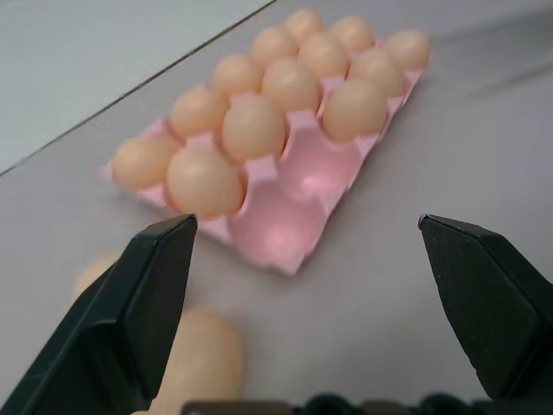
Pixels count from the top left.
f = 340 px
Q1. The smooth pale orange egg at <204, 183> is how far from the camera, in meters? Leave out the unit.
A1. 0.175

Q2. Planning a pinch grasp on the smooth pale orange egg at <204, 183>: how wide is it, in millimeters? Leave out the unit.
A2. 38

